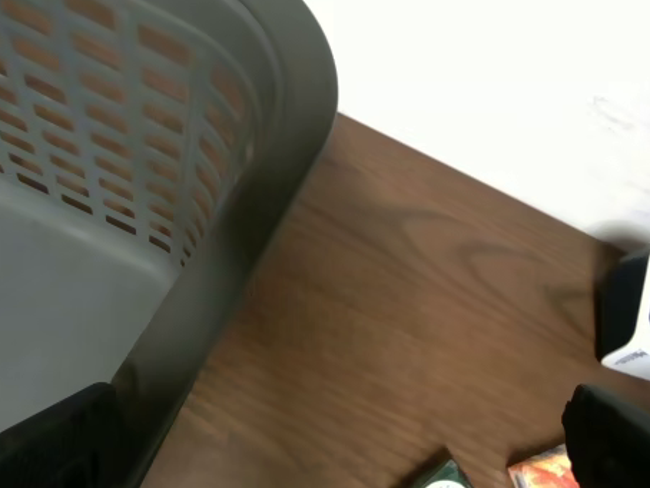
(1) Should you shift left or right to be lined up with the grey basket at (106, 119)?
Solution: left
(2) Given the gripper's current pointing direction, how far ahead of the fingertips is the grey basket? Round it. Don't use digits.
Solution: nineteen centimetres
